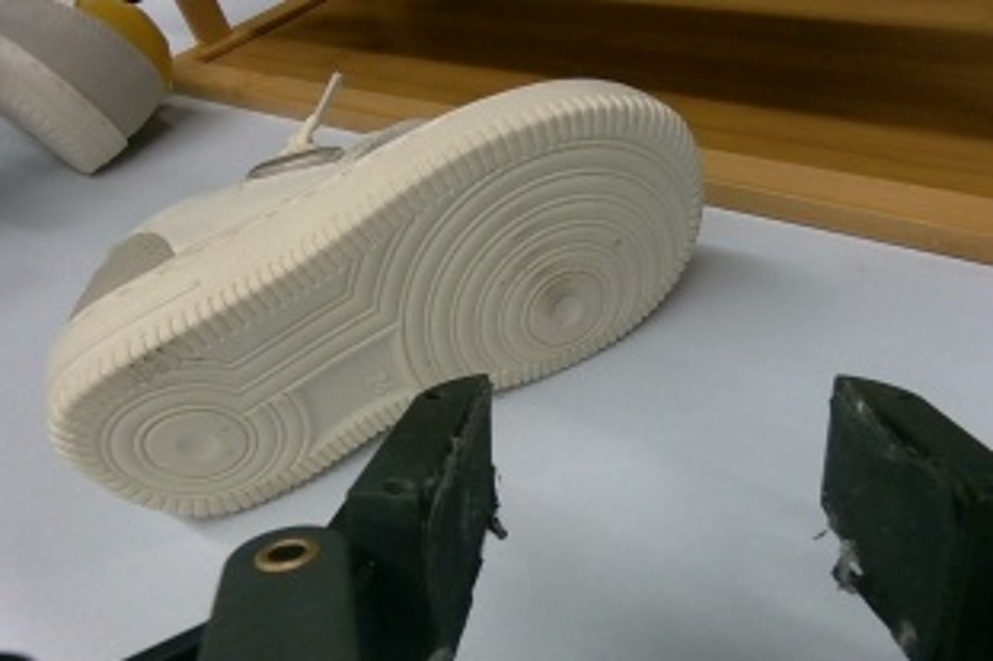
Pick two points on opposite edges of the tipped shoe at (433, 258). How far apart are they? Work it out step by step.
True size ~ 15.8 cm
Edges: (48, 429), (694, 144)
Size in pixels = sqrt((694 - 48)**2 + (429 - 144)**2) = 706 px
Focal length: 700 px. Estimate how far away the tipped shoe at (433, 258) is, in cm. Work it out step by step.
Distance = focal length * true size / size in pixels = 700 * 15.8 / 706 = 15.7 cm
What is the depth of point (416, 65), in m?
0.349
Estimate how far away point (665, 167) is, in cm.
17.4
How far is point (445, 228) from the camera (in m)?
0.153
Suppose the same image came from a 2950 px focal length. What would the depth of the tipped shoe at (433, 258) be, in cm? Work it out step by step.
Distance = focal length * true size / size in pixels = 2950 * 15.8 / 706 = 66.0 cm
